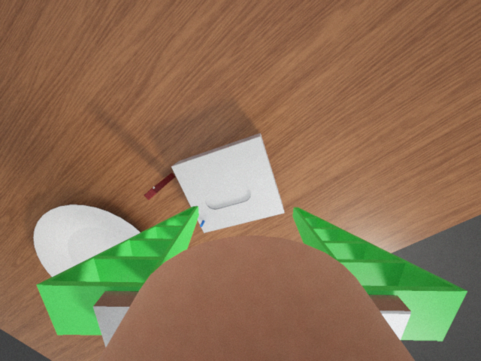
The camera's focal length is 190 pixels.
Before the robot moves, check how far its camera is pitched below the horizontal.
68 degrees
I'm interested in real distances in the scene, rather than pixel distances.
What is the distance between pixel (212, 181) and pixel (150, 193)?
7.7 cm
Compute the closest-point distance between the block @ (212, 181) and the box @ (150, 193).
1.6 cm
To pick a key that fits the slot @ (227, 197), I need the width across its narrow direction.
2.6 cm
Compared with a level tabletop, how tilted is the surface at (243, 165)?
0 degrees
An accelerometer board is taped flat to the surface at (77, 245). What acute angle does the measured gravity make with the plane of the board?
90 degrees
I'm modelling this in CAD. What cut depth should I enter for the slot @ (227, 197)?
0.3 cm
